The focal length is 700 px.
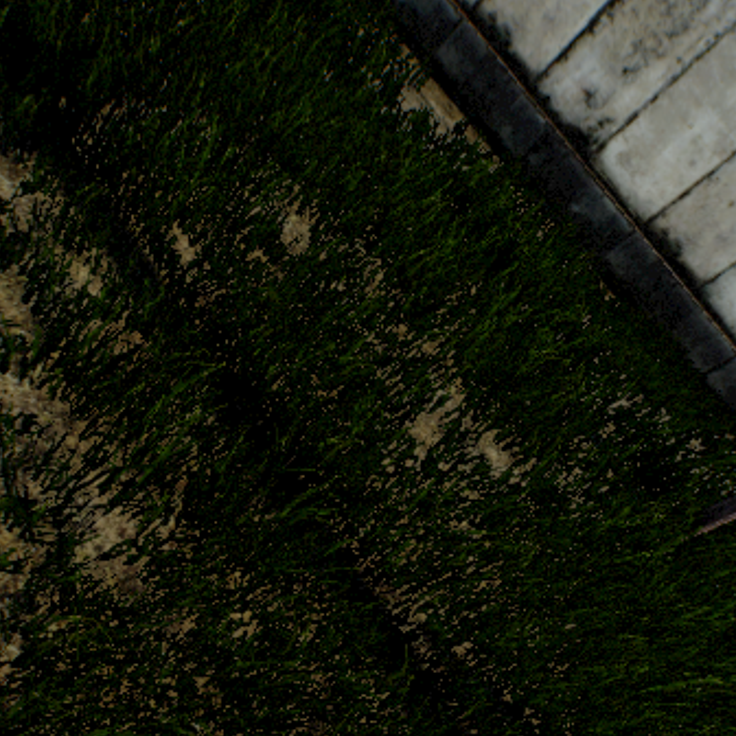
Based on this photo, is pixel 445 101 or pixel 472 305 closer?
pixel 472 305

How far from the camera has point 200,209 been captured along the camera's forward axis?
4987 millimetres

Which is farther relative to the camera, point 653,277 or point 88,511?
point 653,277

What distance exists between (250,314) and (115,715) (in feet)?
8.89

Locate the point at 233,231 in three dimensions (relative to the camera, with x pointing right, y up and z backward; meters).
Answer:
(-0.96, 0.92, -5.21)

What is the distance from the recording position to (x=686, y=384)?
10.0m

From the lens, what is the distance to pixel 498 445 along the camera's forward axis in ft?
20.7

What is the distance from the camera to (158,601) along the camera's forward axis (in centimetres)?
314

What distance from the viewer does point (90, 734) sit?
2451mm

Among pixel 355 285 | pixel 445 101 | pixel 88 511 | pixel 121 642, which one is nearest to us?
pixel 121 642

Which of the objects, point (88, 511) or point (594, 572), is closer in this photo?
point (88, 511)

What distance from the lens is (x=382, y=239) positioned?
258 inches

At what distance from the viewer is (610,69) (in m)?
9.85

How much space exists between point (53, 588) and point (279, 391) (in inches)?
80.8

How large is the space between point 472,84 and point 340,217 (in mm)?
5173

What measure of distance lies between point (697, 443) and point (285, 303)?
283 inches

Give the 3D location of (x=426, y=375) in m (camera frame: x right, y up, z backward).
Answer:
(0.43, -0.10, -5.32)

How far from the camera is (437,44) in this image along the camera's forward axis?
10492 millimetres

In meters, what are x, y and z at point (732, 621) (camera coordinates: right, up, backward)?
(3.50, -2.45, -6.41)

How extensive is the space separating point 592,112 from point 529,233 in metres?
2.36

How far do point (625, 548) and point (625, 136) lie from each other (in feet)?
20.6

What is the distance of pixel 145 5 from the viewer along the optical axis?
5.95 meters

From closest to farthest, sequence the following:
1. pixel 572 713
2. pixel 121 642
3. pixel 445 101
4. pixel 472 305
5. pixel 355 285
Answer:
pixel 121 642
pixel 572 713
pixel 355 285
pixel 472 305
pixel 445 101
